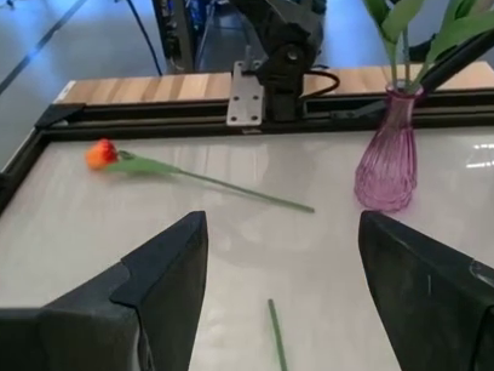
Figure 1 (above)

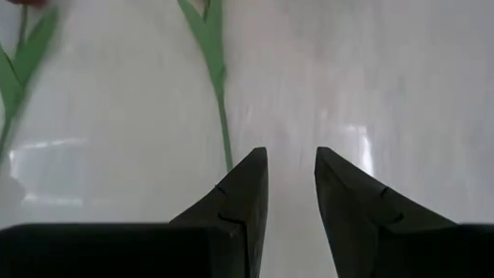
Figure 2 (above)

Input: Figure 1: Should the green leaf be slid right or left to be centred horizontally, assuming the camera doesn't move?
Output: left
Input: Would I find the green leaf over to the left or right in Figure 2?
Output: left
